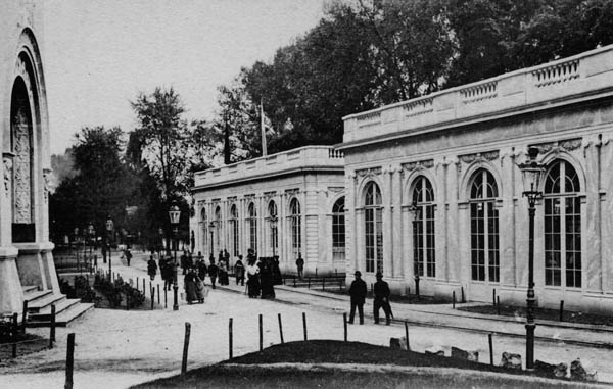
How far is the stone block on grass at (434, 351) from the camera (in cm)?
1387.9
